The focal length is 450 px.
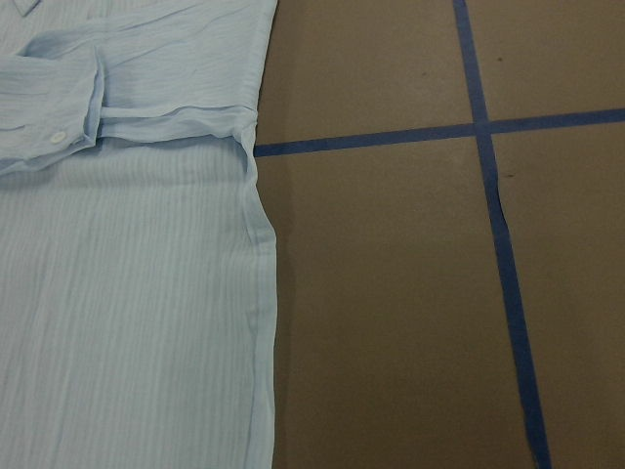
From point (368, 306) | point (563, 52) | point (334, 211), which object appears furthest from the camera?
point (563, 52)

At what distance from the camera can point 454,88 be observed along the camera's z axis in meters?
0.321

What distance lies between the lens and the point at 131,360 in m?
0.281

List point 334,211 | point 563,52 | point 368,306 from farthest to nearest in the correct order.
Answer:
point 563,52
point 334,211
point 368,306

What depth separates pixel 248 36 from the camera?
0.359 m

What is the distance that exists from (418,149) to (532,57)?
0.110m

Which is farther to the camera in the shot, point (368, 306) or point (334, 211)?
point (334, 211)

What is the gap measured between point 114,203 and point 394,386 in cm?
22.9

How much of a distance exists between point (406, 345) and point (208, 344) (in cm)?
12.0

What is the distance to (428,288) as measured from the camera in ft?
0.887

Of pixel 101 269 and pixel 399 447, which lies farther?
pixel 101 269

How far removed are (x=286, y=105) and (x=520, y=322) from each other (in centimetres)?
21.8

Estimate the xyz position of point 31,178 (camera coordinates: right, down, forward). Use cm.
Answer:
(-21.7, -4.2, 34.7)

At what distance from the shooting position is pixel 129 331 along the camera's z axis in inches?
11.37

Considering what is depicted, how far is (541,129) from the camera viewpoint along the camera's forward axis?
29.9 centimetres

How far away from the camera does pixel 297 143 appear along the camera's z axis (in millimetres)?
324

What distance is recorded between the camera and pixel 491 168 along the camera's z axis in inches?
11.56

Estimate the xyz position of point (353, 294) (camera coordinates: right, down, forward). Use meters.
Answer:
(0.024, 0.038, 0.276)

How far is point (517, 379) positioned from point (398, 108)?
0.191 m

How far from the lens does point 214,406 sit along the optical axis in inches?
10.37

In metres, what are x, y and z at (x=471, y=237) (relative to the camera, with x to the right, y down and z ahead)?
(0.097, 0.003, 0.278)

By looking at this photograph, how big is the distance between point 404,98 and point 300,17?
120mm
